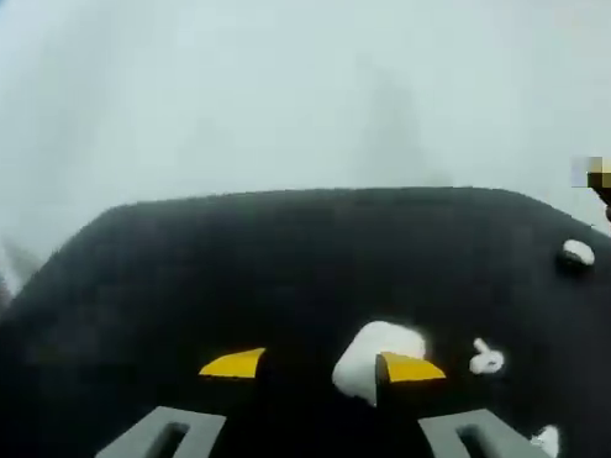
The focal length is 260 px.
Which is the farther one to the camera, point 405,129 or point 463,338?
point 405,129

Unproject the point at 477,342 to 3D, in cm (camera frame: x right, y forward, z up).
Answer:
(12.3, 14.7, -8.3)

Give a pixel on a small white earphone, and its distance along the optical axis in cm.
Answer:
(486,359), 12.8 cm

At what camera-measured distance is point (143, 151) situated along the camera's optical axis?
1.482ft

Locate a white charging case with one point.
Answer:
(367, 356)

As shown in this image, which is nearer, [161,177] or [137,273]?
[137,273]

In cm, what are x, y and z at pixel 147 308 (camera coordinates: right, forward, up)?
(-12.3, 16.9, -6.0)

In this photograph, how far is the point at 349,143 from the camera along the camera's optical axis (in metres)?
0.54

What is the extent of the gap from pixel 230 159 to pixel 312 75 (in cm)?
23.9

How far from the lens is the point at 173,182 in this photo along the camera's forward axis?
0.50 metres

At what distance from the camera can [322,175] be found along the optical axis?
561 millimetres

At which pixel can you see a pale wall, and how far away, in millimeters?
(315, 66), 453 millimeters

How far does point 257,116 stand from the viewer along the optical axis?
47.8 cm

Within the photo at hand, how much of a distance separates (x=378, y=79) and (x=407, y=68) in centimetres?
8.6

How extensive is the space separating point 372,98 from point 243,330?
0.52 meters

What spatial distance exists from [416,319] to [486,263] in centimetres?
15.2

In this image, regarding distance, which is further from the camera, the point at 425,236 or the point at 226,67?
the point at 226,67

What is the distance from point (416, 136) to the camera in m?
0.56

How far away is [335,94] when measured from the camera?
48.7 cm

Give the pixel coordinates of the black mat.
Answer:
[290,264]

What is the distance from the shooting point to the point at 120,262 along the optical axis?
24.1 cm
